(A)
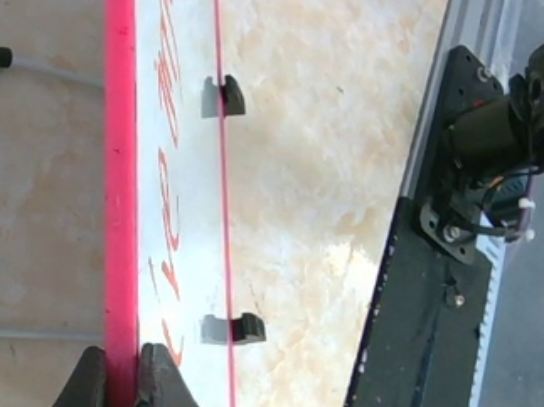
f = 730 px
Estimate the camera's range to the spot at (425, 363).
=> Depth: 569 millimeters.
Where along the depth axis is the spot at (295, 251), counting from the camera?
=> That's 508 millimeters.
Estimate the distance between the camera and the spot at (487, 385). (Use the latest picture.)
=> Close to 618 millimeters.
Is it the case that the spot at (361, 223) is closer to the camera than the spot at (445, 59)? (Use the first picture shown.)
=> yes
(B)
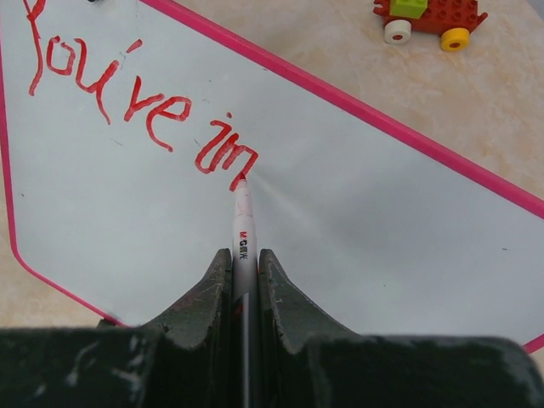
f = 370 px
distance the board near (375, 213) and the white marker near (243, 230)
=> Around 77 millimeters.
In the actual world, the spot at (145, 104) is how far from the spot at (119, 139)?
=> Around 33 millimeters.
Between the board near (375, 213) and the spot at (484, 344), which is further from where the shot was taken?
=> My answer is the board near (375, 213).
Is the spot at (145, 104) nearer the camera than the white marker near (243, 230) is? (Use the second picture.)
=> no
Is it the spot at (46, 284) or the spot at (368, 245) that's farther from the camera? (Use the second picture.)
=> I'd go with the spot at (46, 284).
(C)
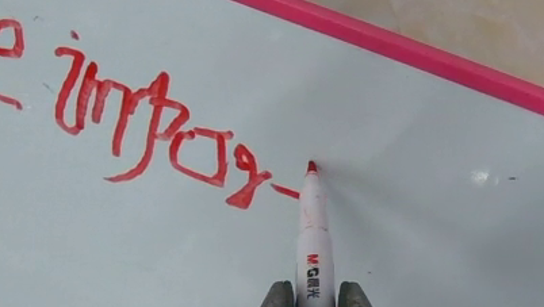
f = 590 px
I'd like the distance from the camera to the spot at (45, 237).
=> About 267 millimeters from the camera.
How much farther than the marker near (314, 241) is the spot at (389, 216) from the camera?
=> It's 42 millimeters deeper.
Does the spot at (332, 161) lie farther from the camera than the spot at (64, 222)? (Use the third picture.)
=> no
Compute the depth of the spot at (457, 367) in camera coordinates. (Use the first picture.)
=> The depth is 593 millimeters.
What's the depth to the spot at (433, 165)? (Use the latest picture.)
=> Estimated at 176 millimeters.
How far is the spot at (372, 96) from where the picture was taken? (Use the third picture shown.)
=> Maybe 174 millimeters.
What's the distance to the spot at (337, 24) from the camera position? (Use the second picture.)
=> 419 millimeters, roughly.
